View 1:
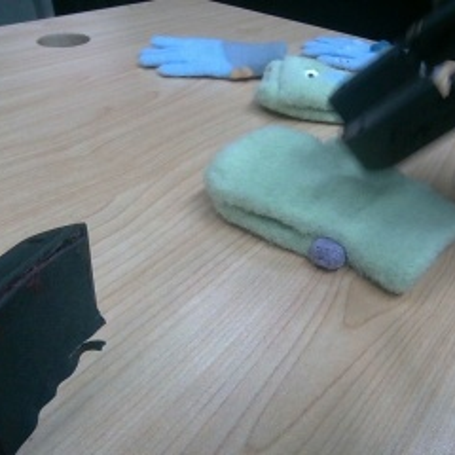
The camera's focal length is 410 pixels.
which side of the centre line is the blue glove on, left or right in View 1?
Right
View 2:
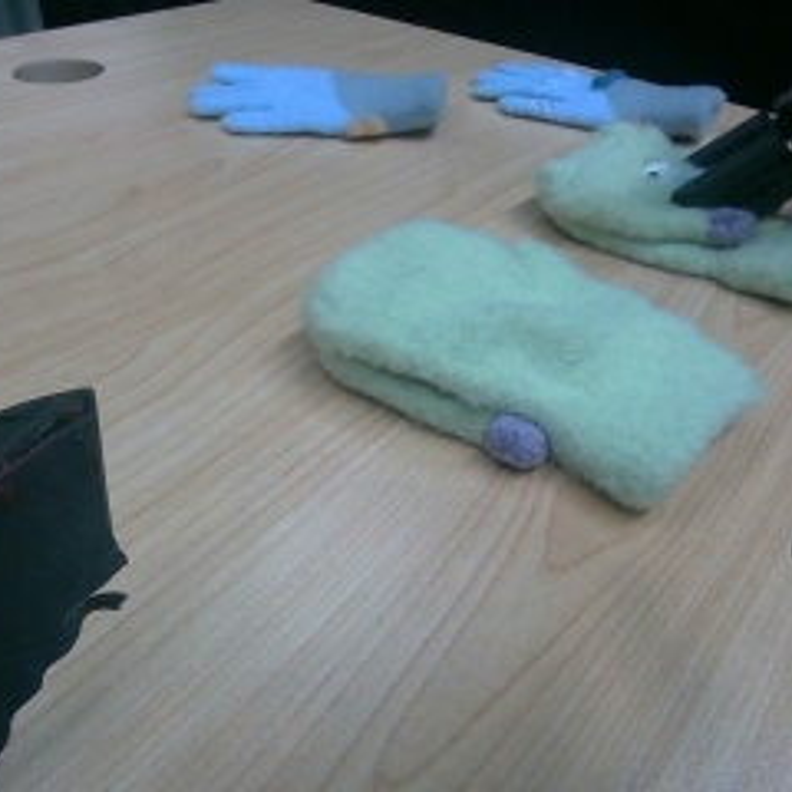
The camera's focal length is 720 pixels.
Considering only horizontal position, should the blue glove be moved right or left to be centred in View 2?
Left
